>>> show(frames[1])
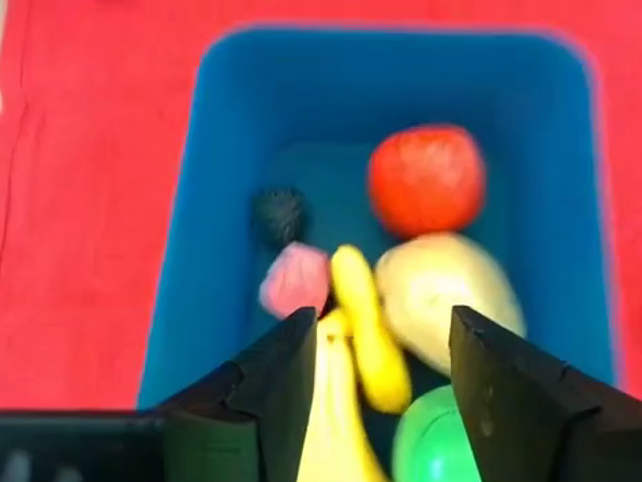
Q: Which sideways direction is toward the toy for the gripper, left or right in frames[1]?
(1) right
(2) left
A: (1)
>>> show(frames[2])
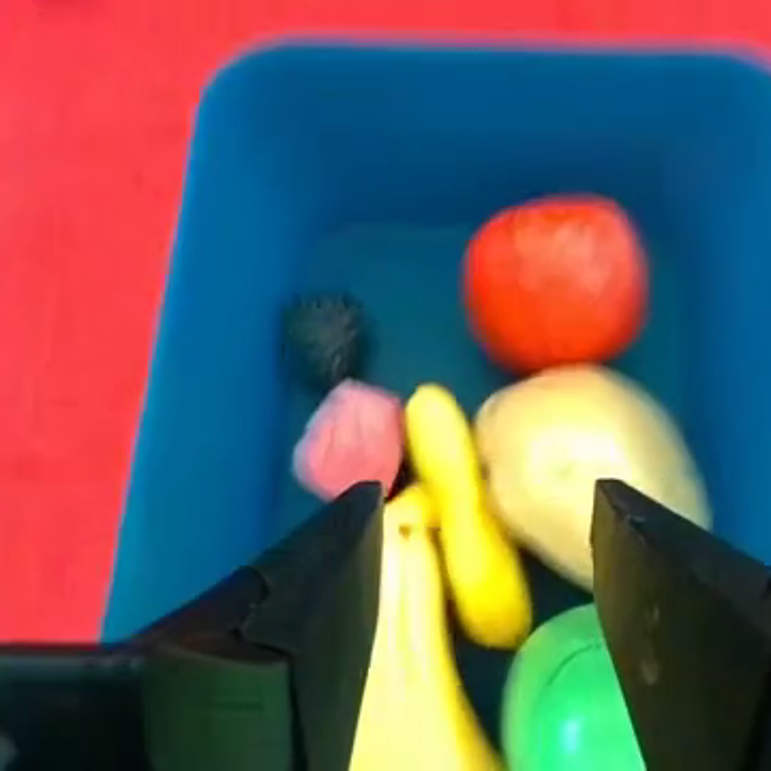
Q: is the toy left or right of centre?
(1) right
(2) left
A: (1)
